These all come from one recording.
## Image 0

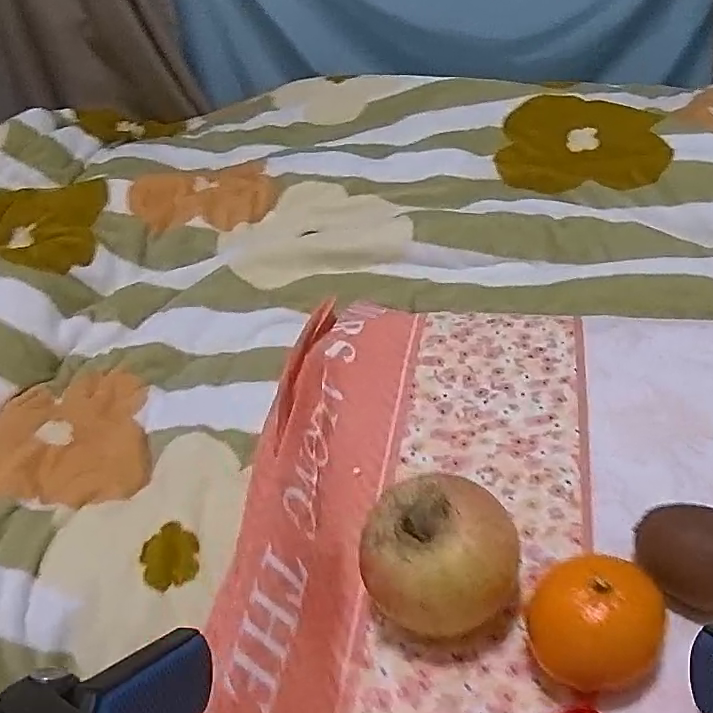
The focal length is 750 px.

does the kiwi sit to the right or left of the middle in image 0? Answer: right
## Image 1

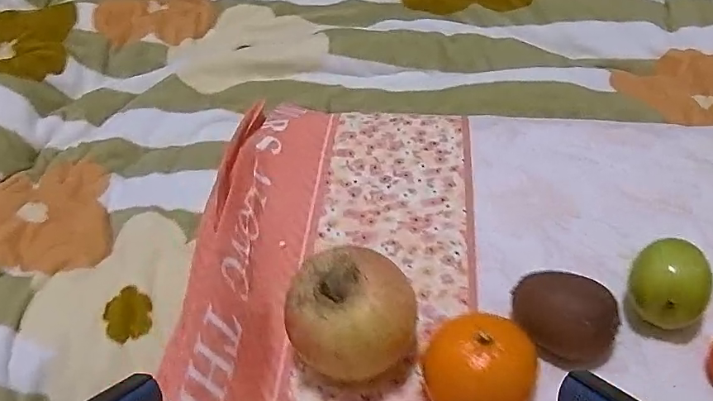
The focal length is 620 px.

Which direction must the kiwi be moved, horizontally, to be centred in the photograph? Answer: left
